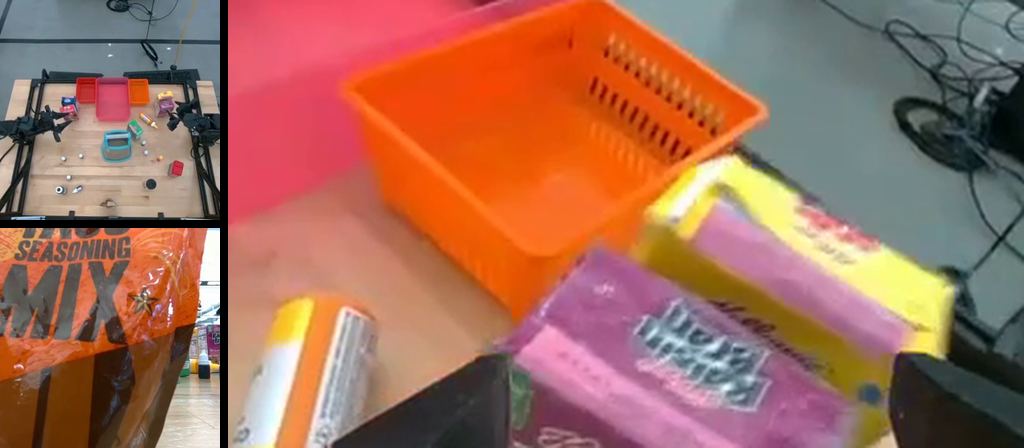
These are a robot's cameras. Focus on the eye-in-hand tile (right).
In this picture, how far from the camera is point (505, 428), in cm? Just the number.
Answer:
10.1
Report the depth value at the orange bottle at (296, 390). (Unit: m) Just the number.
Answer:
0.216
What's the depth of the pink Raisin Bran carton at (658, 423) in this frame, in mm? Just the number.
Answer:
142
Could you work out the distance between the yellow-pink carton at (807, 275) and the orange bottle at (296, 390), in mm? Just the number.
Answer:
150
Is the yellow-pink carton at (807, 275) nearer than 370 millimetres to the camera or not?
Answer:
Yes
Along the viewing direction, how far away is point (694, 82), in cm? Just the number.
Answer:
35.6
